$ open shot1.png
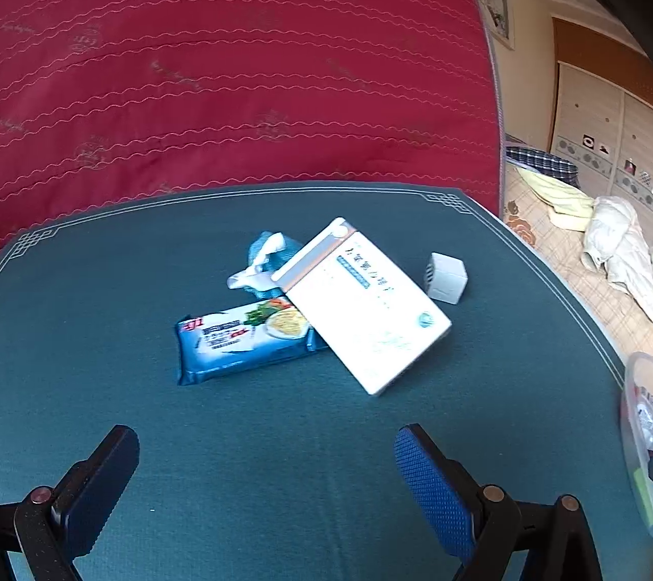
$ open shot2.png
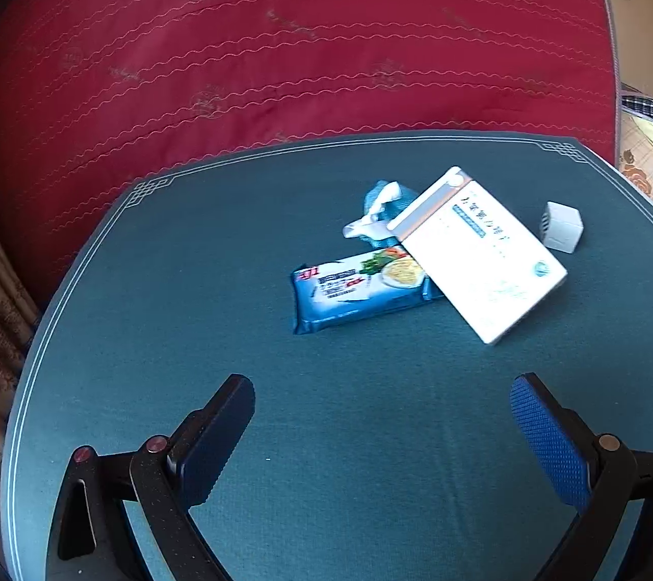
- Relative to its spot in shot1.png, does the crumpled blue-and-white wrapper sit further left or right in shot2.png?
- Right.
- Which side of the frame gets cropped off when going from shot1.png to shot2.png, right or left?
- Right.
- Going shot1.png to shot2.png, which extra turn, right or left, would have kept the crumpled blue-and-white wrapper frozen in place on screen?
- Right.
